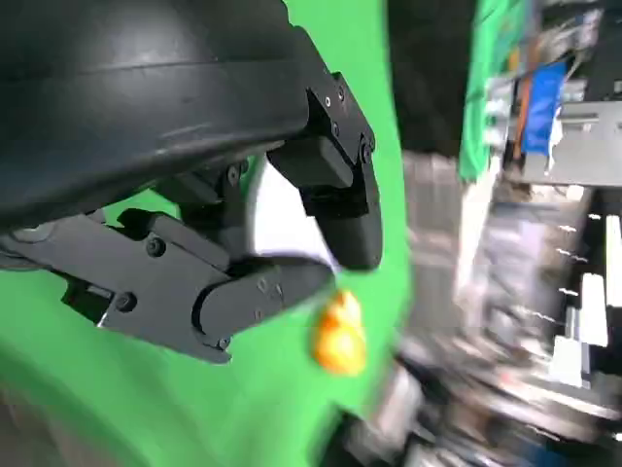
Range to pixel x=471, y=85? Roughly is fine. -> 962 mm
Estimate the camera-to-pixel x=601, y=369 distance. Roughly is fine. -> 3244 mm
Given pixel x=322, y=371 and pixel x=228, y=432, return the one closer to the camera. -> pixel x=228, y=432
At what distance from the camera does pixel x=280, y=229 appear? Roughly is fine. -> 353 mm
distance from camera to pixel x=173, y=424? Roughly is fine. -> 286 mm
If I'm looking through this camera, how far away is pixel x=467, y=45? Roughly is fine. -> 896 mm
